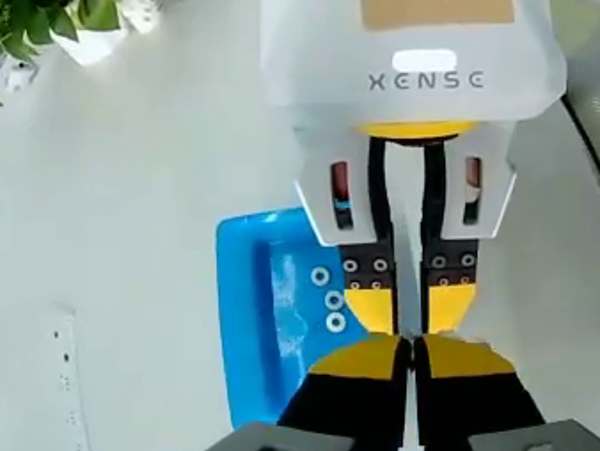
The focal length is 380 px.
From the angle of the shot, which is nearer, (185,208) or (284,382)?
(284,382)

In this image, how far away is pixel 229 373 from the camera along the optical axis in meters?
0.256

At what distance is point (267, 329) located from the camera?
306 mm

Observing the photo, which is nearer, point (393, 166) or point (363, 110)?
point (363, 110)

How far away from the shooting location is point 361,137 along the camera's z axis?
12.9 cm

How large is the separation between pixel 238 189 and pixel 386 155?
14.3 cm

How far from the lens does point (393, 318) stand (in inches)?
6.31

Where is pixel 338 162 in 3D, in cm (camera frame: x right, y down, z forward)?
(1.4, -2.3, 13.7)

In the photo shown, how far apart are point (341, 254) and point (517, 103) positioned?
0.106 meters

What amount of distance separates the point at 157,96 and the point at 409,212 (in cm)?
34.3

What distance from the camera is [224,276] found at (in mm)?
283

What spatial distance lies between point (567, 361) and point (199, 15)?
59.6cm

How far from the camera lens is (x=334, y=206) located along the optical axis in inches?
5.68

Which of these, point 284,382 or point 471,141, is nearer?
point 471,141

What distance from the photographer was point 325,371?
91 millimetres

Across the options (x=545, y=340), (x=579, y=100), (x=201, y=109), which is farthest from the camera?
(x=201, y=109)

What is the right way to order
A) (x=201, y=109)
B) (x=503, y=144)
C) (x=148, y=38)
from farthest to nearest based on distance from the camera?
(x=148, y=38), (x=201, y=109), (x=503, y=144)

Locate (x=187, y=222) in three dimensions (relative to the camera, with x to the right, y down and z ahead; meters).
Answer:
(-0.114, 0.000, 0.365)

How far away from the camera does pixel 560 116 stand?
0.278m

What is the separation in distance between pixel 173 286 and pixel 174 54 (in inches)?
12.01

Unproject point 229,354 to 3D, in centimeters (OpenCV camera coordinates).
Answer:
(-5.6, 9.4, 26.4)

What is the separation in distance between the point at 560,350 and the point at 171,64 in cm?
53.3

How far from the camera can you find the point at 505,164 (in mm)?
123
